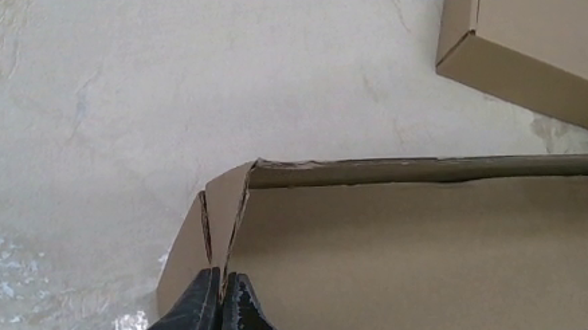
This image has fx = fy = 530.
how far r the fingers from the cardboard at (526, 39)
Answer:
37.4cm
